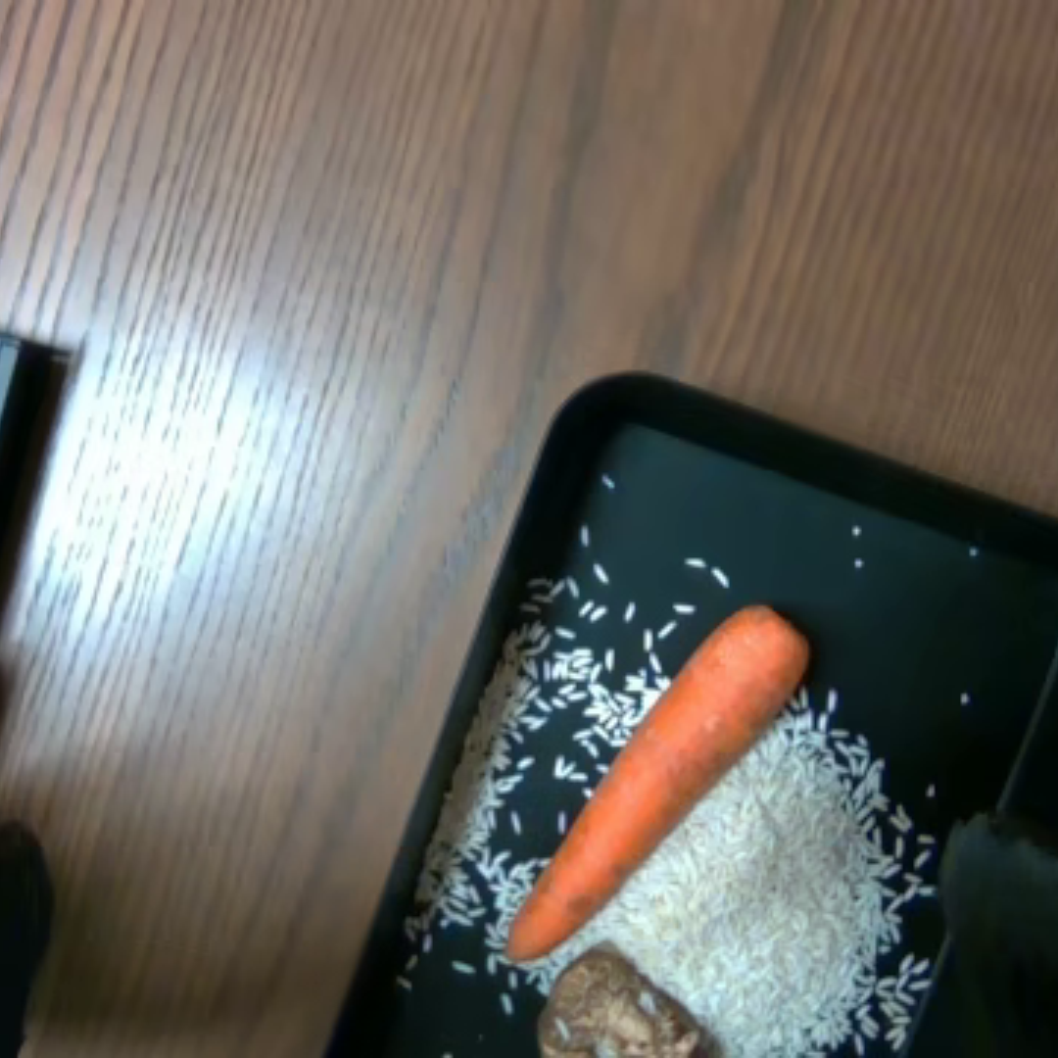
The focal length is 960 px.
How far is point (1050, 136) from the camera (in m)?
0.292
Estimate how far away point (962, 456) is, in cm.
29.8
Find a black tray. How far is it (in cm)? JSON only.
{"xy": [997, 606], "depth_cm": 29.8}
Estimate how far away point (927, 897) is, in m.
0.303
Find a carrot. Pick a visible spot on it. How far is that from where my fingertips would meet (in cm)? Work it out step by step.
Where the fingertips would meet: pixel (487, 869), depth ≈ 9.5 cm
Carrot: pixel (715, 709), depth ≈ 27.7 cm
Forward = object depth - fingertip depth = 27.7 - 9.5 = 18.2 cm
Right of the fingertips ≈ 6.4 cm
Down from the fingertips ≈ 1.8 cm
Distance = sqrt(forward^2 + right^2 + down^2) = sqrt(18.2^2 + 6.4^2 + 1.8^2) = 19.4 cm
